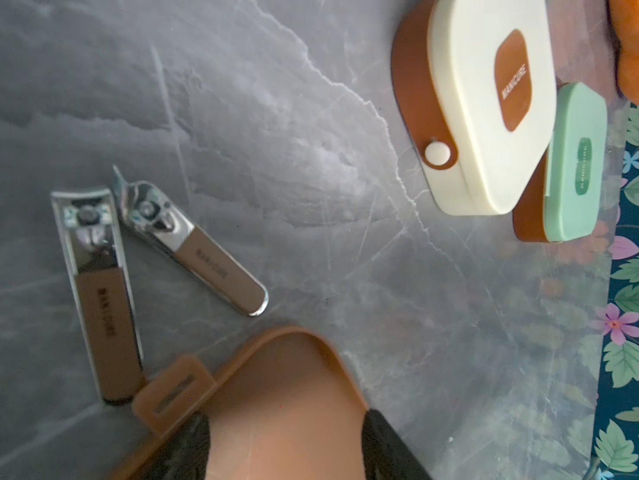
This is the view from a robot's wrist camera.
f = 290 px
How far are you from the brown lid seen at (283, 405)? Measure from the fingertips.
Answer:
0.6 inches
